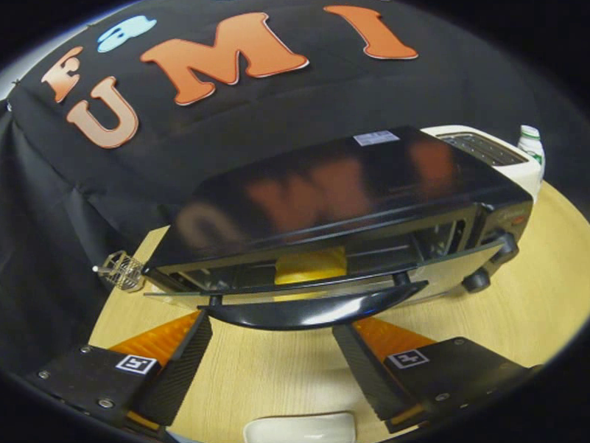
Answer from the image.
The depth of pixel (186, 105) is 61.6 centimetres.
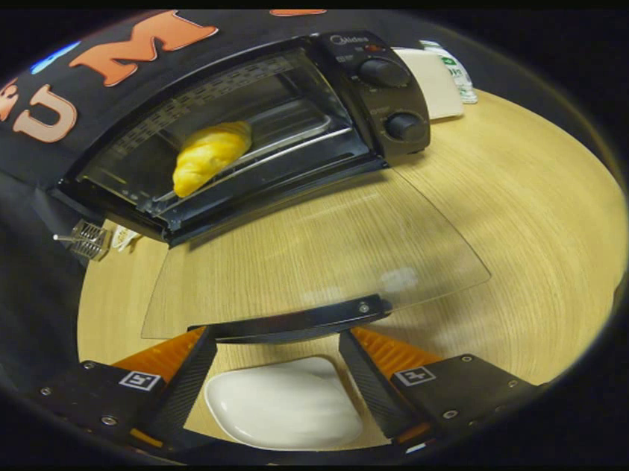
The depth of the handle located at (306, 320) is 14.8 centimetres.
